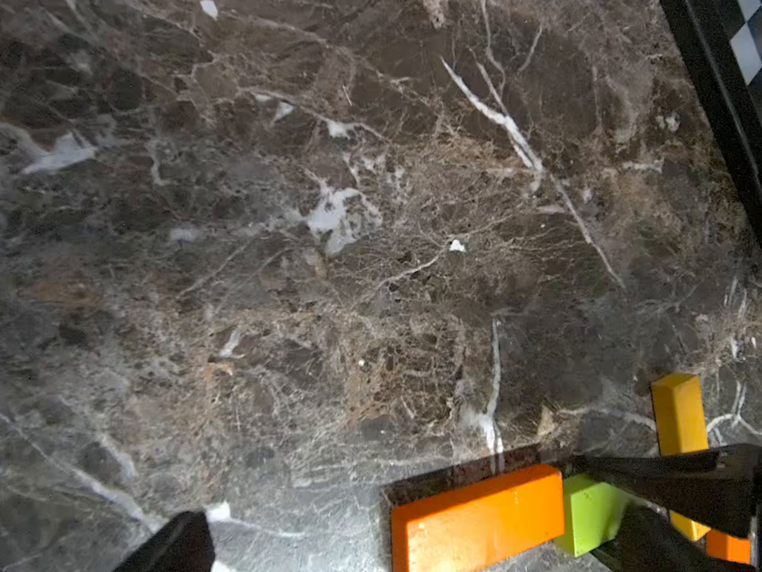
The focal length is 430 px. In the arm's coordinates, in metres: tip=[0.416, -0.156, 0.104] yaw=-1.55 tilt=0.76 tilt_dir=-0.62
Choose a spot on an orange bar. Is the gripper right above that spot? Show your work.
Orange bar: pixel (477, 525)
Where the gripper would land: (301, 444)
Offset right in the image ≈ 0.074 m
Offset up in the image ≈ -0.038 m
Image right, in the arm's axes = (cos(yaw), sin(yaw)) = (cos(-1.55), sin(-1.55)) = (0.021, -1.000)
Image up, in the arm's axes = (-sin(yaw), cos(yaw)) = (1.000, 0.021)
Move = offset right · image right + offset up · image up = 0.074 · (0.021, -1.000) + (-0.038) · (1.000, 0.021) = (-0.036, -0.075) m
Goal = tip + move = (0.416, -0.156) + (-0.036, -0.075) = (0.380, -0.231) m
Distance to move = √((-0.036)² + (-0.075)²) = 0.083 m
Lined up (within 0.02 m)? 0.083 ≥ 0.02, so no
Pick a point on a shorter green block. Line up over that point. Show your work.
Shorter green block: pixel (597, 503)
Where the gripper would land: (301, 444)
Offset right in the image ≈ 0.150 m
Offset up in the image ≈ -0.042 m
Image right, in the arm's axes = (cos(yaw), sin(yaw)) = (cos(-1.55), sin(-1.55)) = (0.021, -1.000)
Image up, in the arm's axes = (-sin(yaw), cos(yaw)) = (1.000, 0.021)
Move = offset right · image right + offset up · image up = 0.150 · (0.021, -1.000) + (-0.042) · (1.000, 0.021) = (-0.039, -0.151) m
Goal = tip + move = (0.416, -0.156) + (-0.039, -0.151) = (0.377, -0.307) m
Distance to move = √((-0.039)² + (-0.151)²) = 0.156 m
Lined up to begin with (within 0.02 m)? 0.156 ≥ 0.02, so no
